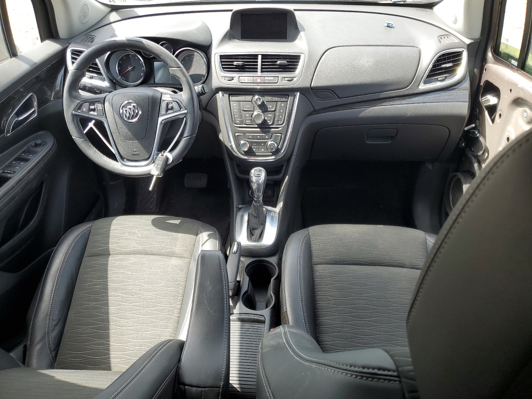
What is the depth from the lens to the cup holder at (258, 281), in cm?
105.4
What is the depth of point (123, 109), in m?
1.05
